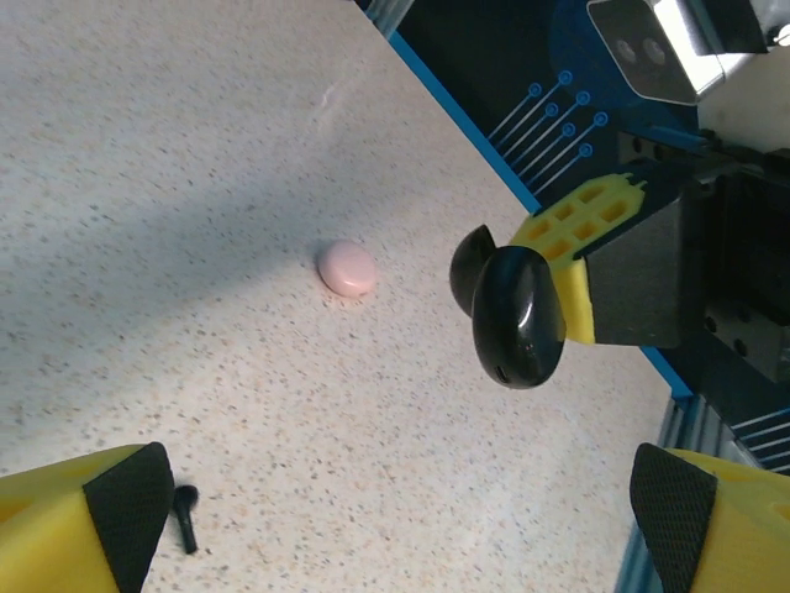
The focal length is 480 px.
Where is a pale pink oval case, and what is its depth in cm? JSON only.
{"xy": [347, 266], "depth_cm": 37.6}
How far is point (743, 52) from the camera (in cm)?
13.7
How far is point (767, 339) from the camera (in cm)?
15.5
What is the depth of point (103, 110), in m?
0.35
